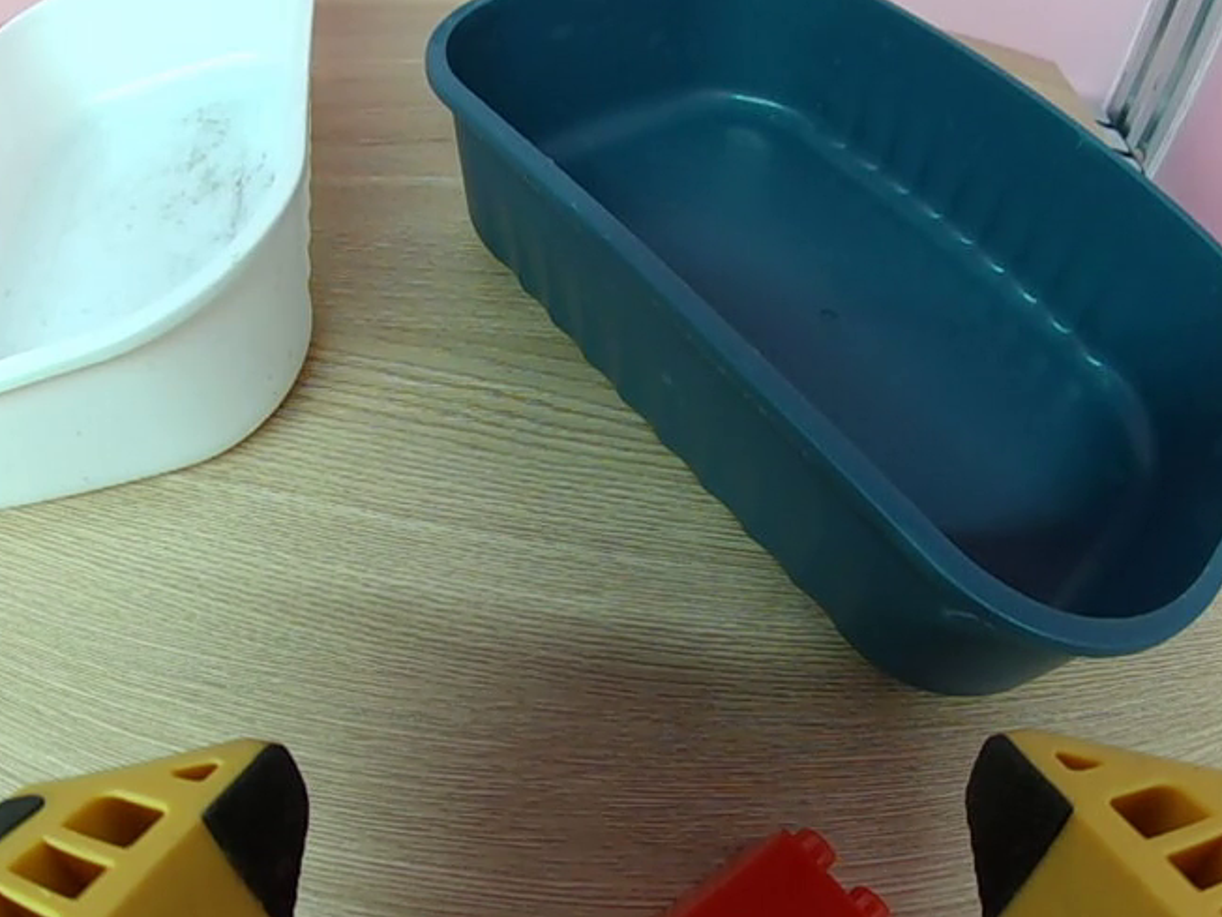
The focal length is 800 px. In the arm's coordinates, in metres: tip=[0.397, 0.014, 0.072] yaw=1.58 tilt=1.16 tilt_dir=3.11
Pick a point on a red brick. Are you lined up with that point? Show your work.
Red brick: pixel (752, 902)
Going straight down, the gripper lands at: (606, 852)
Error right in the picture ≈ 0.022 m
Error up in the picture ≈ -0.013 m
Picture right, in the arm's axes = (cos(yaw), sin(yaw)) = (cos(1.58), sin(1.58)) = (-0.009, 1.000)
Picture up, in the arm's axes = (-sin(yaw), cos(yaw)) = (-1.000, -0.009)
Move = error right × picture right + error up × picture up = 0.022 × (-0.009, 1.000) + (-0.013) × (-1.000, -0.009) = (0.013, 0.022) m
Target = tip + move = (0.397, 0.014) + (0.013, 0.022) = (0.410, 0.036) m
Length of the move = √(0.013² + 0.022²) = 0.026 m
Lined up (within 0.02 m)? 0.026 ≥ 0.02, so no
